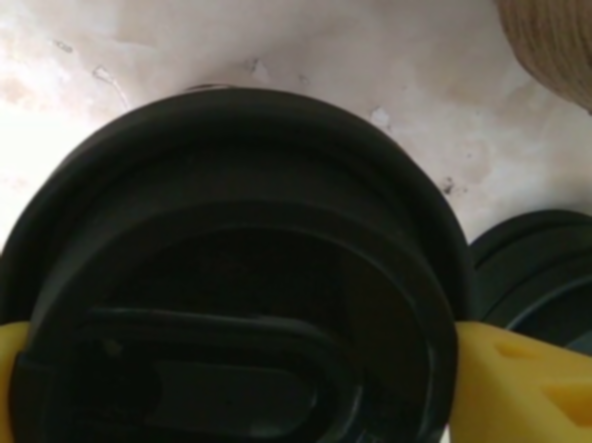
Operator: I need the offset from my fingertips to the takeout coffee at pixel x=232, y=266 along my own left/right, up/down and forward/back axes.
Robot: left by 0.2 centimeters; up by 1.9 centimeters; back by 0.1 centimeters
